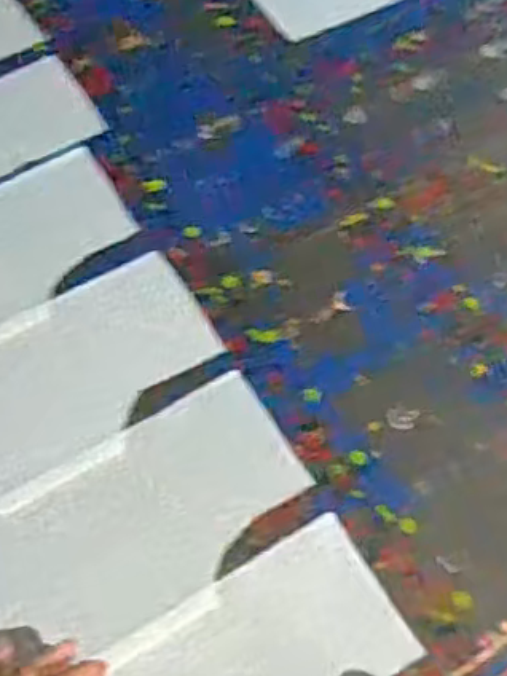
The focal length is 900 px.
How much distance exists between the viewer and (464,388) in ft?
2.116

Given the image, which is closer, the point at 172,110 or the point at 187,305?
the point at 187,305

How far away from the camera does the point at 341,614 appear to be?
0.569 m

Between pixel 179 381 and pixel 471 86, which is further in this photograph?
pixel 471 86

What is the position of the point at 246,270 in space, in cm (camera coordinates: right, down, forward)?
(-0.5, -5.2, 69.4)

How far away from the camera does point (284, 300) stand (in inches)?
26.86

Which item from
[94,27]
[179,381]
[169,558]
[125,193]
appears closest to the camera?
[169,558]

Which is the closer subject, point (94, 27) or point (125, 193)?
point (125, 193)

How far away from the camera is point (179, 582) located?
58.2 cm

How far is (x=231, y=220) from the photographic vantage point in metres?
0.720

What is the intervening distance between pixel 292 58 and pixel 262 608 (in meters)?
0.482

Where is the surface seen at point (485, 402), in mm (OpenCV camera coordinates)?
(165, 46, 639)

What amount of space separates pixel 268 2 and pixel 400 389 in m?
0.411

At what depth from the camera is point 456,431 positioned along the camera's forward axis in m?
0.627

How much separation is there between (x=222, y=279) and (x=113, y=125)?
0.191m

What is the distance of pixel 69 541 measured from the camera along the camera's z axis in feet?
1.949

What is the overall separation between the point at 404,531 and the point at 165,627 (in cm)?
16.6

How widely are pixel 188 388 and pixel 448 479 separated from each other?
7.56 inches

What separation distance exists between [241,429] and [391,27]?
0.419m

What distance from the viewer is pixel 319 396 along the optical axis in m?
0.642

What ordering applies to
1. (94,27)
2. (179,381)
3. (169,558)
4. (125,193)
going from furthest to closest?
(94,27) → (125,193) → (179,381) → (169,558)

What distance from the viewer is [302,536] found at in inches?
23.39

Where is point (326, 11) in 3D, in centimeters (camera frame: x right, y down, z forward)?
(6.7, -30.2, 83.3)
